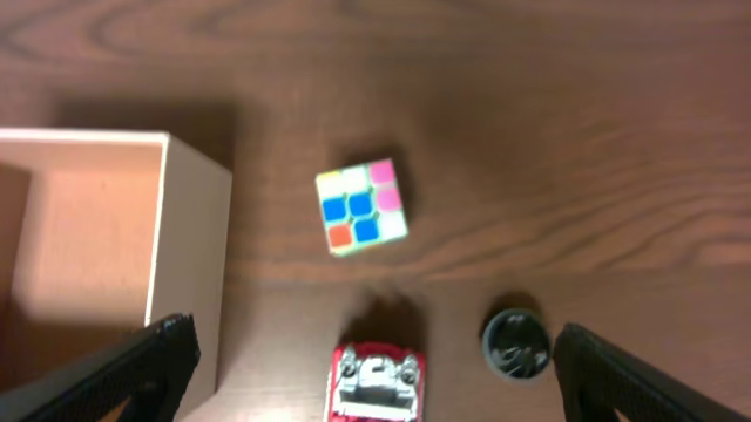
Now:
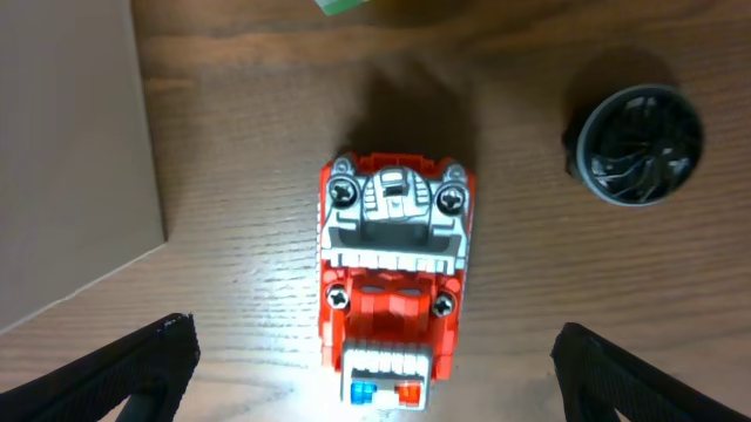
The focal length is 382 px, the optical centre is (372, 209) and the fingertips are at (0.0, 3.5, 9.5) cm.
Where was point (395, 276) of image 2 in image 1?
out of view
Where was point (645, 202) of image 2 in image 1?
[526, 379]
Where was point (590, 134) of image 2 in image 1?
[490, 335]
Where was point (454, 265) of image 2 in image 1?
[410, 416]
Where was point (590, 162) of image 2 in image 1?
[492, 352]
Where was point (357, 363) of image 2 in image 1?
out of view
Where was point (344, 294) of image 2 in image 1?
out of view
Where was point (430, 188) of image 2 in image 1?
[397, 368]
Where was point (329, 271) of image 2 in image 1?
[335, 418]
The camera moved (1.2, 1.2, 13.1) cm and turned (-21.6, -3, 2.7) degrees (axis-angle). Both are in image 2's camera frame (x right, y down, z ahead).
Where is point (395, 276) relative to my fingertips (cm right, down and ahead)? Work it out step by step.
In image 1: out of view, so can't triangulate
Depth by eye ~ 14.2 cm
Right of the camera = (x - centre x) * depth / focal length = (395 - 372) * 14.2 / 382 = 0.9 cm
Down from the camera = (y - centre y) * depth / focal length = (276 - 209) * 14.2 / 382 = 2.5 cm
Offset = (right, down, depth) - fingertips = (0.9, 2.5, 14.2) - (0.0, 3.5, 9.5) = (0.9, -1.0, 4.7) cm
Between the fingers? no
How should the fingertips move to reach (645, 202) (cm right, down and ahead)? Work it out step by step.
In image 1: (526, 379)
Lens distortion: small
Corrected for the turn = (526, 379) rotated by (21.6, 3, -2.7) degrees = (540, 220)
Shift in x = 540 - 645 = -105 px
Pixels from centre = 540 - 372 = 168 px
Depth = (focal length * move right - pixels from centre * move ahead) / shift = (382 * 1.2 - 168 * 13.1) / (-105) = (458.4 - 2200.8) / (-105) = -1742.4 / (-105) = 16.6 cm
Right of the camera ~ 12.1 cm
Down from the camera ~ -0.3 cm
Offset = (right, down, depth) - fingertips = (12.1, -0.3, 16.6) - (0.0, 3.5, 9.5) = (12.1, -3.8, 7.1) cm
Between the fingers? no
